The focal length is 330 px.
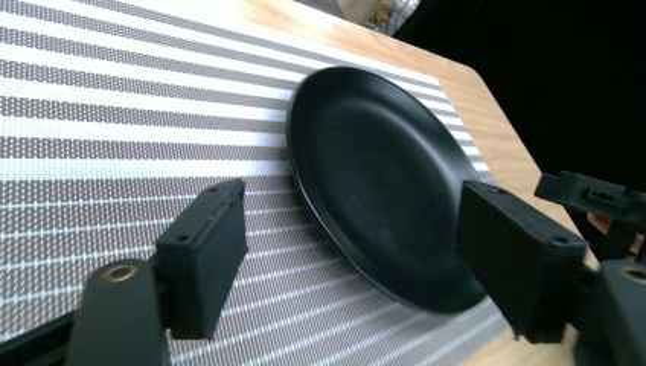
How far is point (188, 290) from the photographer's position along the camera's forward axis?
69 mm

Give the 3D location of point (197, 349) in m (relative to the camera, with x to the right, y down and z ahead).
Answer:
(-0.056, 0.074, 0.146)

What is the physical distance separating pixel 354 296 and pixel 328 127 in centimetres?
12.6

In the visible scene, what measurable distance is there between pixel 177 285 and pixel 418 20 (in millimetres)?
1464

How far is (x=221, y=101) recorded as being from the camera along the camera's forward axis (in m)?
0.225

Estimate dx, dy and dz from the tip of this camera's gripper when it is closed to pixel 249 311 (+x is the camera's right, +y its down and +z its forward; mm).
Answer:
(-47, 57, 53)

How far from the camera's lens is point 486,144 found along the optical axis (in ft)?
1.460

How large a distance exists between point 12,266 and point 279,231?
0.389 feet

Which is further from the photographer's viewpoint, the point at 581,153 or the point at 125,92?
the point at 581,153

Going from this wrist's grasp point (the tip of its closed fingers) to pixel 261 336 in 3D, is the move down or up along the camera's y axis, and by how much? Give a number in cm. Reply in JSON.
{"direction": "down", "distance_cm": 6.9}

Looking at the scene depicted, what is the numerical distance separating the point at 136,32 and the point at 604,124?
1.214 m

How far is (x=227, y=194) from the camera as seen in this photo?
8.8 cm

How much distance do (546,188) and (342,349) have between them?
253 mm

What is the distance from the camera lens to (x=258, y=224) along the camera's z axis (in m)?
0.194

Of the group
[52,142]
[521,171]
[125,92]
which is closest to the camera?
[52,142]

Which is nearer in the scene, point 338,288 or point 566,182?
point 338,288

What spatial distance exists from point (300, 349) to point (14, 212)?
0.142 metres

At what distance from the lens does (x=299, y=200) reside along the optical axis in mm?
220

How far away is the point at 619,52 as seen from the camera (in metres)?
0.915

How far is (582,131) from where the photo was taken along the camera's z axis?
3.304 ft

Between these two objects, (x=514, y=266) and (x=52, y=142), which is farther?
(x=52, y=142)

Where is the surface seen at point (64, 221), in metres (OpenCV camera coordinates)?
(-0.112, 0.017, 0.142)

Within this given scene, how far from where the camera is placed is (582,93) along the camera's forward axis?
3.251 ft

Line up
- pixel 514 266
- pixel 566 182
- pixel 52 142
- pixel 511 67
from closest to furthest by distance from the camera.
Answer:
pixel 514 266 → pixel 52 142 → pixel 566 182 → pixel 511 67

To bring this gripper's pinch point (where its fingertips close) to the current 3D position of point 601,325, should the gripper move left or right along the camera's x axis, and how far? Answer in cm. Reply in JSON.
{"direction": "right", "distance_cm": 4.1}

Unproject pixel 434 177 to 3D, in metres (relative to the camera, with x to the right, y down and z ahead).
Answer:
(0.105, -0.005, 0.311)

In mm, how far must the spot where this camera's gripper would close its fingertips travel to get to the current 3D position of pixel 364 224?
120
